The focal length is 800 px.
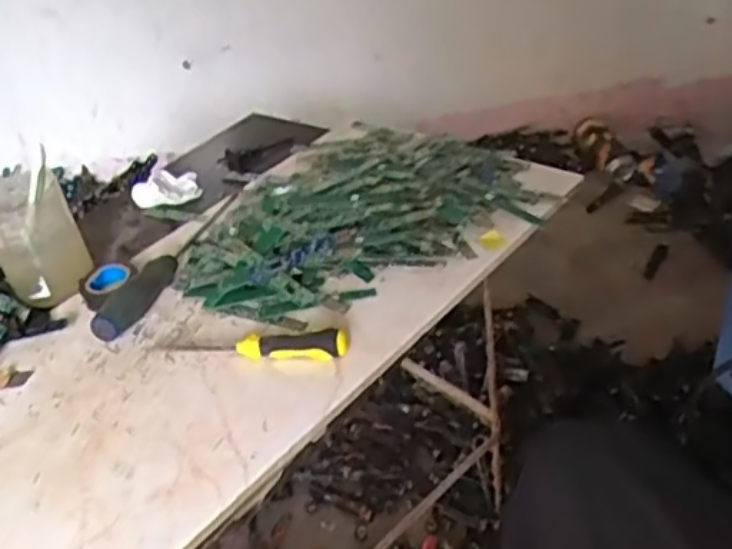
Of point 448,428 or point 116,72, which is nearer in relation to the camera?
point 448,428

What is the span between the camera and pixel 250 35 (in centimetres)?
142.6

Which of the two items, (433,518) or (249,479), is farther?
(433,518)

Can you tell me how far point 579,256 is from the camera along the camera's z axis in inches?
48.30

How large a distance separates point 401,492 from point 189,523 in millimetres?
550

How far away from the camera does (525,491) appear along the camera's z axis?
1.629 ft

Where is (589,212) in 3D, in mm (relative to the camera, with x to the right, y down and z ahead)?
(350, -97, 1263)

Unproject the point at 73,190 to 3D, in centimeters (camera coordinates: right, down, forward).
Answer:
(-56.0, -16.0, 151.7)

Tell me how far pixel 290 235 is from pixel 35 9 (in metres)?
0.963

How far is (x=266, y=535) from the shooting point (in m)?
0.994

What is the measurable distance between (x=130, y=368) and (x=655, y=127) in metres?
0.995

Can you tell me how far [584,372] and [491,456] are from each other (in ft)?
0.652

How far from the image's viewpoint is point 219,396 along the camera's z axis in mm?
578

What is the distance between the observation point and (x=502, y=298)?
1.216m

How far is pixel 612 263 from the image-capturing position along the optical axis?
3.970 ft

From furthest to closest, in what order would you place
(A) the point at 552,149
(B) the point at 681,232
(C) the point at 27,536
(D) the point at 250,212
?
(A) the point at 552,149, (B) the point at 681,232, (D) the point at 250,212, (C) the point at 27,536

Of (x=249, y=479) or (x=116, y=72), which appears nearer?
(x=249, y=479)

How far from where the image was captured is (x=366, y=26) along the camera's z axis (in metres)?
1.365

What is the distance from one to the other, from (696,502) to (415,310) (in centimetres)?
23.7

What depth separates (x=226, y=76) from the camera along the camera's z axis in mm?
1469

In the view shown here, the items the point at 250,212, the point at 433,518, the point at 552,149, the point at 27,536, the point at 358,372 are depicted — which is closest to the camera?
the point at 27,536

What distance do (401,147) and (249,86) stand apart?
786mm

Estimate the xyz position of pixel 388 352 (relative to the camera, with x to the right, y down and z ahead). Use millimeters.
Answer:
(16, 57, 587)
